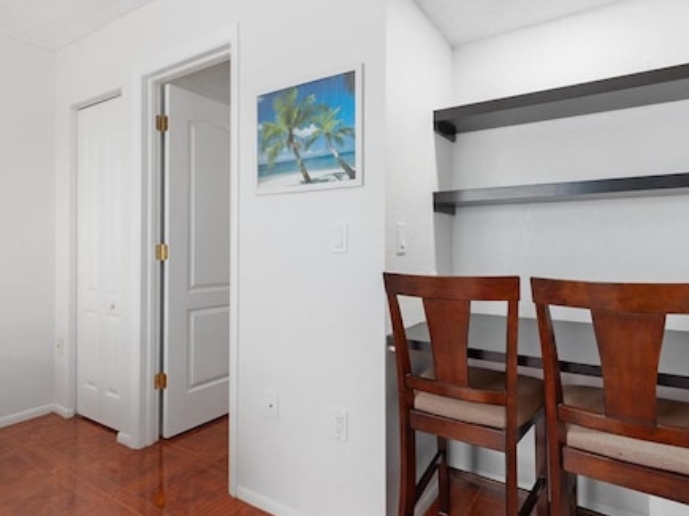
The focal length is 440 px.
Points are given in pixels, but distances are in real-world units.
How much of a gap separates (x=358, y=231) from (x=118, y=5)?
6.74ft

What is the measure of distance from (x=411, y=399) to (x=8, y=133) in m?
3.05

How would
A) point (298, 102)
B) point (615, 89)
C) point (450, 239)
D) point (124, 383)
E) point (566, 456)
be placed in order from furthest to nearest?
point (124, 383), point (450, 239), point (298, 102), point (615, 89), point (566, 456)

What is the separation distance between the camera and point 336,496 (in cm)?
174

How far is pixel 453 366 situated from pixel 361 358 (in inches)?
17.8

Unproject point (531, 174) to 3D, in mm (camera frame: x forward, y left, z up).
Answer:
(1977, -854, 378)

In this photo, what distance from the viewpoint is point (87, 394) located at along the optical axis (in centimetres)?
293

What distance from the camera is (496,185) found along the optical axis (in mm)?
2067

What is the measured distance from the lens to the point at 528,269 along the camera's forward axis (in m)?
1.96

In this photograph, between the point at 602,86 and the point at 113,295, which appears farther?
the point at 113,295

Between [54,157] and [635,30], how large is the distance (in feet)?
11.4

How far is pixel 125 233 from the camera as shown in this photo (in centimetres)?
267

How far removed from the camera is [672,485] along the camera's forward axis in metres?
1.04

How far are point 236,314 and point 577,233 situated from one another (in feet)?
5.11

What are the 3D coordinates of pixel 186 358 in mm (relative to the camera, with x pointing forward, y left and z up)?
(2707, 966, -616)

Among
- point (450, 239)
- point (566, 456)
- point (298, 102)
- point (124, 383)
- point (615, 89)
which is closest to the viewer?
point (566, 456)

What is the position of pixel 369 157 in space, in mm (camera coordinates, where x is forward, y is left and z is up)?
(1631, -97, 375)

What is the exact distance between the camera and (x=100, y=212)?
9.42 feet

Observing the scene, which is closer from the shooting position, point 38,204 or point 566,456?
point 566,456

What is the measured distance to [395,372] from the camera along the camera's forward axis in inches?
66.5

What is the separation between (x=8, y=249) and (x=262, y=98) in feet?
7.03

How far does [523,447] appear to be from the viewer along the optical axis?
2.00m
